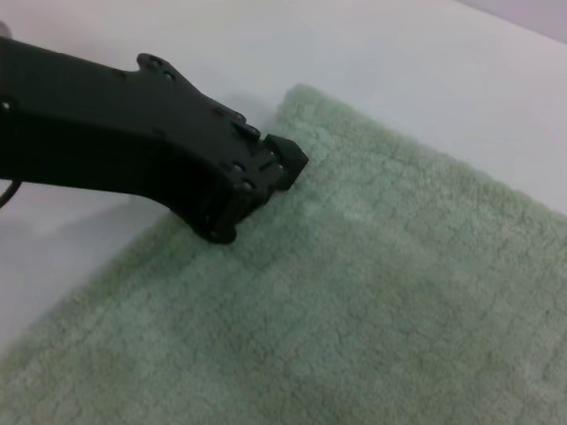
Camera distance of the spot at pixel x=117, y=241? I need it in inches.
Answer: 10.3 inches
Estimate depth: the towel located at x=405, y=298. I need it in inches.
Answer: 9.3 inches
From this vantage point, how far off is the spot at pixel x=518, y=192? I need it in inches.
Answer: 10.4 inches
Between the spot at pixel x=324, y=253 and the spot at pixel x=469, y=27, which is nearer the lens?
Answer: the spot at pixel x=324, y=253
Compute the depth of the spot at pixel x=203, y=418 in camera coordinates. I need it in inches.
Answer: 8.3 inches
